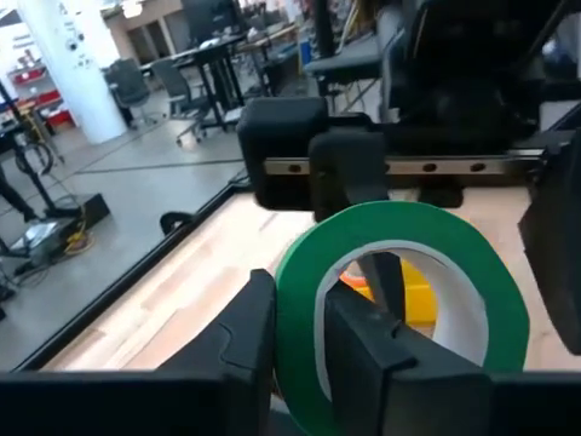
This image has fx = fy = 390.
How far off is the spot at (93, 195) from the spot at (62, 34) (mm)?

2461 millimeters

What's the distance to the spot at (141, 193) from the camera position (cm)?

363 centimeters

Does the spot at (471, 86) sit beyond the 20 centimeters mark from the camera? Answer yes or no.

no

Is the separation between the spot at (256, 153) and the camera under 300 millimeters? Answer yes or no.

yes

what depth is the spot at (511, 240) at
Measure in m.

0.48 meters

